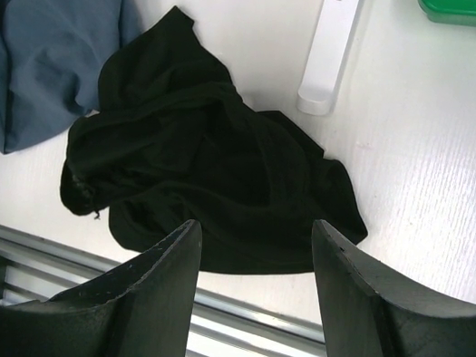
is the robot's hand on the left or right of the green bin at pixel 442,1 in this shot?
left
Which side of the frame must the black fabric at pixel 172,151 be shifted toward so it is in line with the gripper?
right
Picture the gripper moving 20 cm forward the way it points: would its fingertips end up past the black fabric at pixel 172,151? True or false?
True
To drag the black fabric at pixel 172,151 across to the green bin at pixel 442,1, does it go up or down in the image?
up
